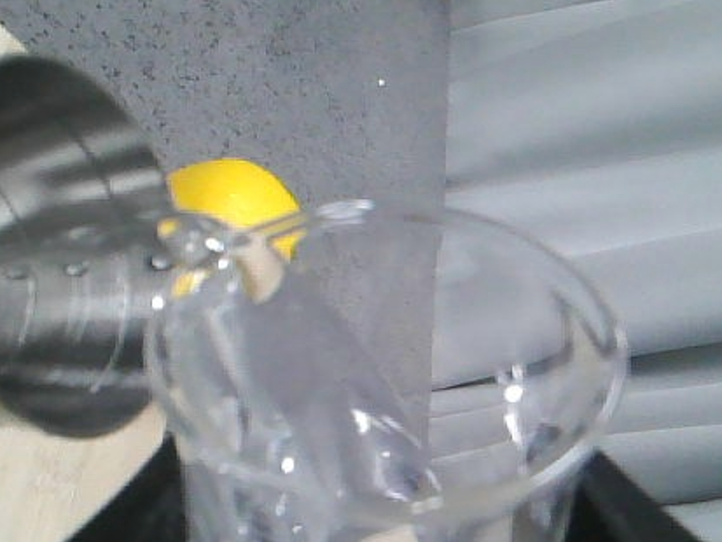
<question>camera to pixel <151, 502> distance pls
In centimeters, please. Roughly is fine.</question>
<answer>9</answer>
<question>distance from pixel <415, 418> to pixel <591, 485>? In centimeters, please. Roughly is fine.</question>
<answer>6</answer>
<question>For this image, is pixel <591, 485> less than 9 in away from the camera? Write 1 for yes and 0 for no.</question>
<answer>1</answer>
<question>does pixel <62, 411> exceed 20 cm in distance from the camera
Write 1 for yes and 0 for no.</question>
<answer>0</answer>
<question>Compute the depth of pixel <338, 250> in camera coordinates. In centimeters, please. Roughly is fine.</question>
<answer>15</answer>
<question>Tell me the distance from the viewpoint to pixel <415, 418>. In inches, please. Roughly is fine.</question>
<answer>6</answer>
